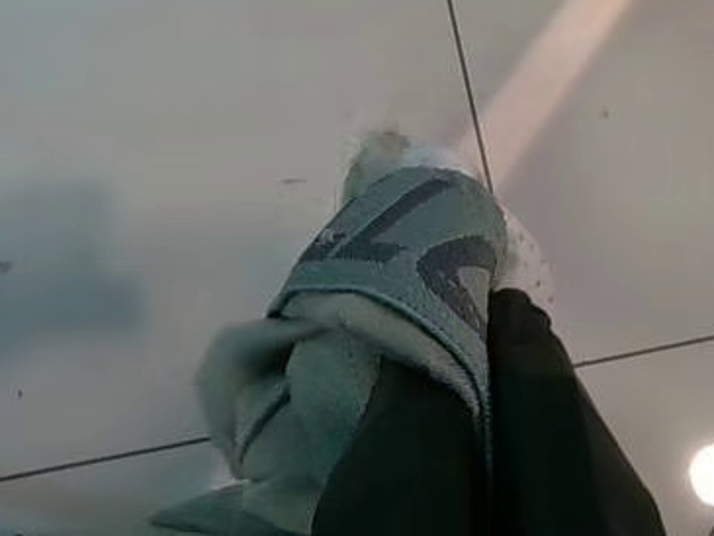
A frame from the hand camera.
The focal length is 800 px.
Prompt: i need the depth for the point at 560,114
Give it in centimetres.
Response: Somewhere near 72.8 centimetres.

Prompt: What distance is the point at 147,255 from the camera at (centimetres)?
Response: It's roughly 69.9 centimetres from the lens.

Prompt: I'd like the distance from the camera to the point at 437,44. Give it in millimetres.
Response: The camera is 730 millimetres from the point at 437,44.

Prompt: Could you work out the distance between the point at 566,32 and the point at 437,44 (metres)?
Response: ~0.126 metres

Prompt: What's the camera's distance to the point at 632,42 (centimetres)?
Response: 74.2 centimetres, roughly.

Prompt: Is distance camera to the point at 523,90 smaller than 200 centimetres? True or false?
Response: True.

